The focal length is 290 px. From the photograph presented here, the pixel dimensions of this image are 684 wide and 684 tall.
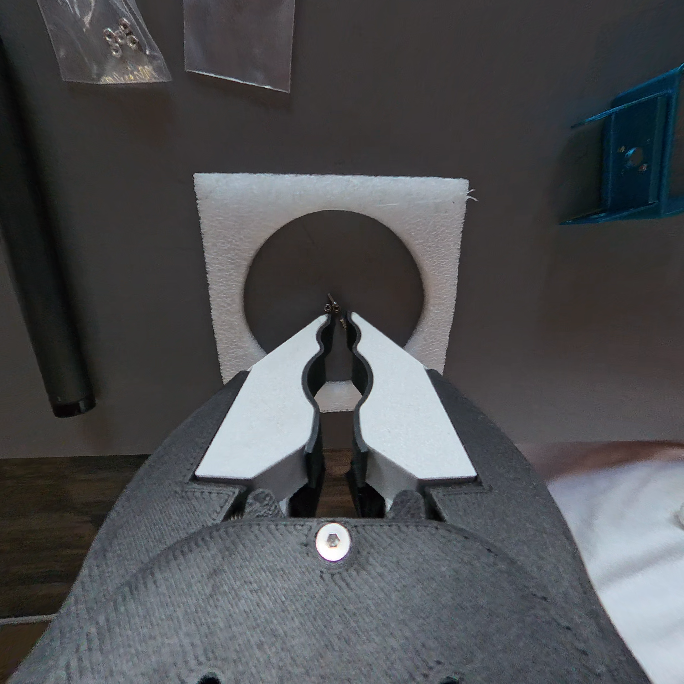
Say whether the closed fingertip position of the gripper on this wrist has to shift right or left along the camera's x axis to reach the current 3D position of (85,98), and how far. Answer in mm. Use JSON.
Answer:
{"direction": "left", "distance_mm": 101}

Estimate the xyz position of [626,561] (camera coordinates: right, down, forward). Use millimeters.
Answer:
(185, 143, 186)

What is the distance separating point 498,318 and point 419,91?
11.7cm

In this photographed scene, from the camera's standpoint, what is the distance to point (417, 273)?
0.151 metres

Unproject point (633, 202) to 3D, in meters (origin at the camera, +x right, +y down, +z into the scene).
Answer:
(0.137, -0.065, 0.134)

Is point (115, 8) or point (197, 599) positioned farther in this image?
point (115, 8)

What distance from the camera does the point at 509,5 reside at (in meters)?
0.117

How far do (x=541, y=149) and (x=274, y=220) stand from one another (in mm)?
131

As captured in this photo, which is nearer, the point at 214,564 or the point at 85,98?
the point at 214,564

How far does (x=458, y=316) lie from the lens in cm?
16.2

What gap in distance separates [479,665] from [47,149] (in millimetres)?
201

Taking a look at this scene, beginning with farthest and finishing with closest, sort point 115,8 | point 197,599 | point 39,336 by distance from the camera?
point 39,336 → point 115,8 → point 197,599

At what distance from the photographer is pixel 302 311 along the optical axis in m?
0.153

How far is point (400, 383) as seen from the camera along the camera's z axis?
90 millimetres

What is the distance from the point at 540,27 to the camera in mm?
120

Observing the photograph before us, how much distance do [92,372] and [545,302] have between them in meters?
0.250

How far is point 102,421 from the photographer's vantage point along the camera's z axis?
0.161 m

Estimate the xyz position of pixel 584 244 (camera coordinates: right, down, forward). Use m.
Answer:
(0.130, -0.052, 0.154)

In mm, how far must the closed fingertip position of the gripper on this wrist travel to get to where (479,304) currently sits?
78

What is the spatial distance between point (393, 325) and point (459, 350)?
0.143 ft

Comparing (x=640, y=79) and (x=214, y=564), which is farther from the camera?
(x=640, y=79)

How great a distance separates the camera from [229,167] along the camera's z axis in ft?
0.416

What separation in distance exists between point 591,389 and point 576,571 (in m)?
0.185

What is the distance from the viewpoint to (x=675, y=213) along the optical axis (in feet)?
0.417

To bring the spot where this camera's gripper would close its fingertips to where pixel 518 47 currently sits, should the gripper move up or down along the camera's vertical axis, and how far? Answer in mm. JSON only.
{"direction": "up", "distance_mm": 111}

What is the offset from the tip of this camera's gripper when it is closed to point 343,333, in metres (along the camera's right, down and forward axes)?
(0.001, 0.010, 0.005)

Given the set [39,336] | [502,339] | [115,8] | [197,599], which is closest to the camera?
[197,599]
